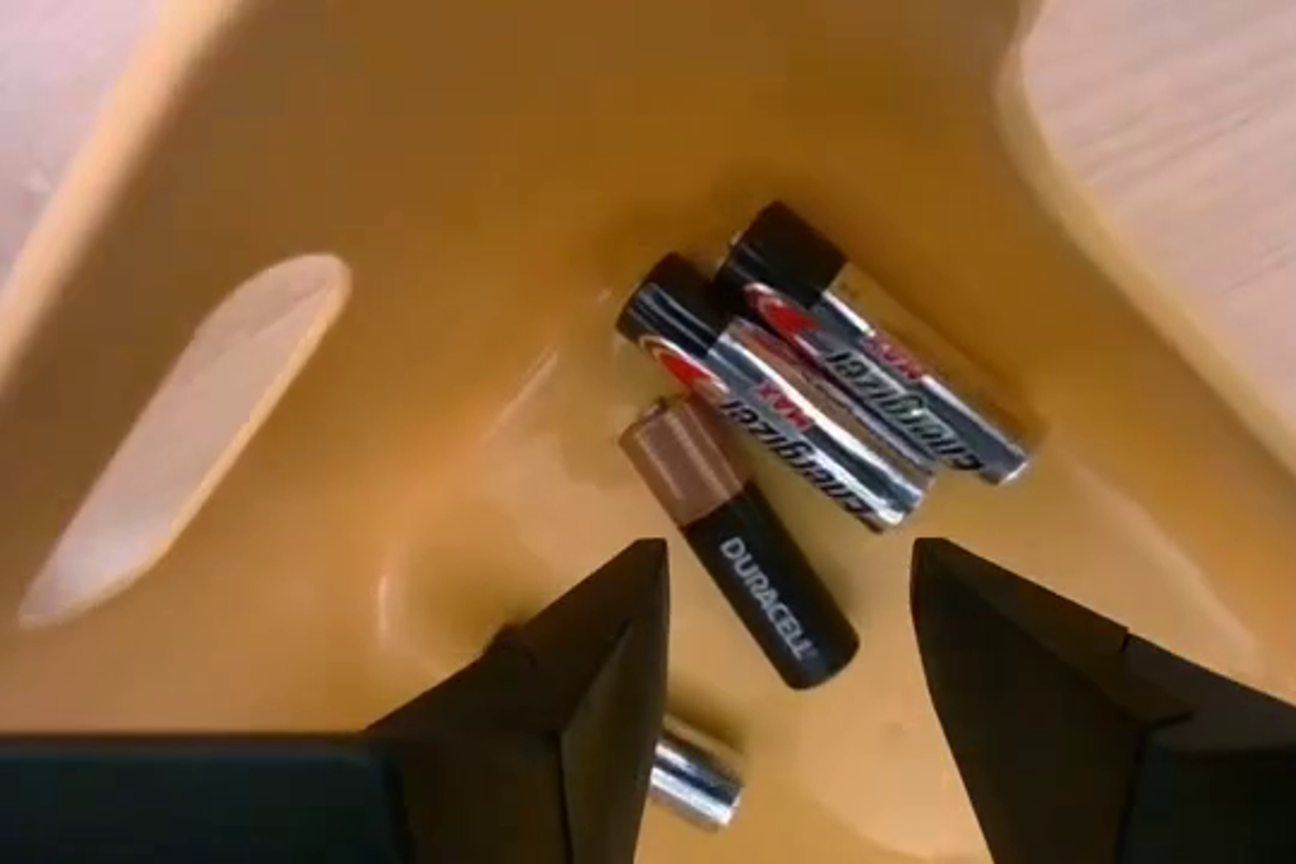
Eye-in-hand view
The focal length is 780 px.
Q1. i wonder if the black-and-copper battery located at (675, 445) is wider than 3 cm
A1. no

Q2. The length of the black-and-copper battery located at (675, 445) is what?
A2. Somewhere around 5 cm.

